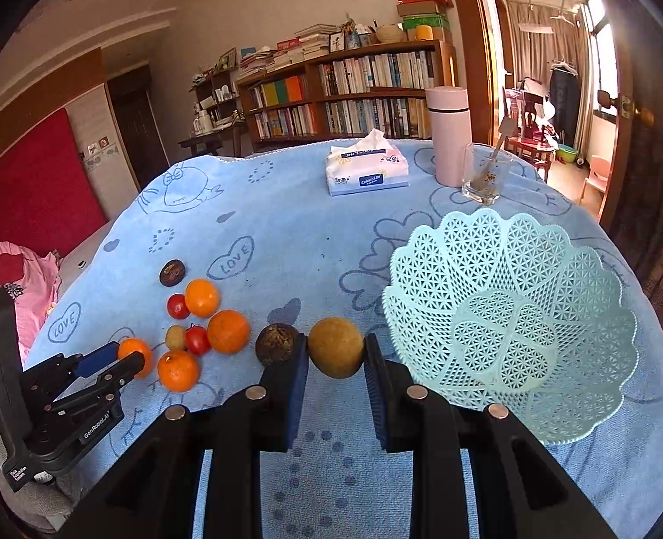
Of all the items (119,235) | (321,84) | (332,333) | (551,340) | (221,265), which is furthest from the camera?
(321,84)

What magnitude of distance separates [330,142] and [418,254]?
423 mm

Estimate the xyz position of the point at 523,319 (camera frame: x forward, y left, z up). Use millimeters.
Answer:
(188, -168, -43)

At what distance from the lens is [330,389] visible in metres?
0.186

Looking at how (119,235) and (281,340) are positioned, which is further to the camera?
(119,235)

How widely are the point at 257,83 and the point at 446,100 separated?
1978mm

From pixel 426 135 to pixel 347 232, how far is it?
45.45 inches

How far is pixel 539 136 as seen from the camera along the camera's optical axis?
2038mm

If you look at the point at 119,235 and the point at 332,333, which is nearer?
the point at 332,333

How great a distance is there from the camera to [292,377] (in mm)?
86

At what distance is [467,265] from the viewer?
23.2 centimetres

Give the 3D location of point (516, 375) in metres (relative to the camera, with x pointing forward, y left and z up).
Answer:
(0.157, -0.140, -0.079)

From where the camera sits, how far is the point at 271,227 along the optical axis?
1.202 feet

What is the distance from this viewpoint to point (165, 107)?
3.240m

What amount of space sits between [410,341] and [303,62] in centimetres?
169.9

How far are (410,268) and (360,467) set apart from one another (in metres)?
0.154

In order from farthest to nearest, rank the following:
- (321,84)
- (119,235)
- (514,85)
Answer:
(514,85)
(321,84)
(119,235)

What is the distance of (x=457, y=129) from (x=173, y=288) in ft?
1.479

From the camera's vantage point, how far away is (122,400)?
7.28 inches

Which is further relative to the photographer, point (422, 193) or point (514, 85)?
point (514, 85)

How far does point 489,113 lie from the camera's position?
1.022 meters

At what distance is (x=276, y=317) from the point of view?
250mm

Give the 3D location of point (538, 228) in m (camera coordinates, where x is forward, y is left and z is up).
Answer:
(0.204, -0.203, 0.041)
